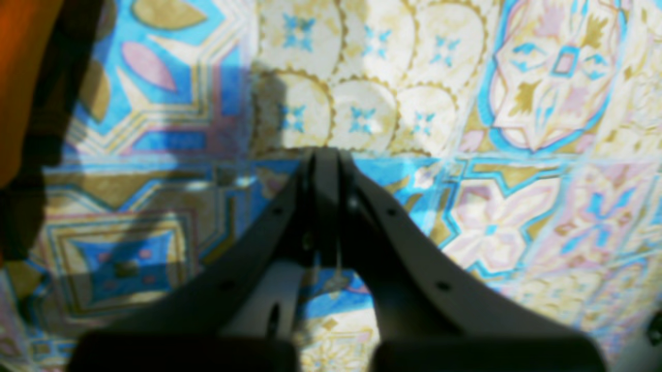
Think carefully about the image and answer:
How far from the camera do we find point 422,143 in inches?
4.89

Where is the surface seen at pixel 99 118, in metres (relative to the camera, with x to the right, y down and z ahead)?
(-0.073, -0.022, 0.089)

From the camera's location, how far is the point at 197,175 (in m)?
0.105

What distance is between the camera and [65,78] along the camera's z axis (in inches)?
3.25

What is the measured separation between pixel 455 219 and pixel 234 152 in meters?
0.114

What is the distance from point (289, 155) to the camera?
4.35 inches

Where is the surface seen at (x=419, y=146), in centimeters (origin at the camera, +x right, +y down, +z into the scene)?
(3.9, -1.8, 12.5)

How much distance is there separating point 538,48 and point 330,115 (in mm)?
94

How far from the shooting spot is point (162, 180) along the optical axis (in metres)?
0.102

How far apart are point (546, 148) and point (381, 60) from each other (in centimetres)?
10.5

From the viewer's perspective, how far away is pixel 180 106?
0.094m

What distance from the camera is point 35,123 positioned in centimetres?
8.5

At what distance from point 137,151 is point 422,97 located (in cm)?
10.8

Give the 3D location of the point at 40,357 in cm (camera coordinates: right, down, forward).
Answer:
(-12.5, 7.3, 11.9)

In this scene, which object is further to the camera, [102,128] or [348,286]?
[348,286]

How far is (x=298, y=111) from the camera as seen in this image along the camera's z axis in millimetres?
104

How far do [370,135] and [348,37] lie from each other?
37 mm

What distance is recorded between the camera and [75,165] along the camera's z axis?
0.304 ft

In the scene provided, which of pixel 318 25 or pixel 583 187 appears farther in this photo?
pixel 583 187

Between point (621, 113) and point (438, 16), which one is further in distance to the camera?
point (621, 113)

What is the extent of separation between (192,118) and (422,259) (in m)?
0.085
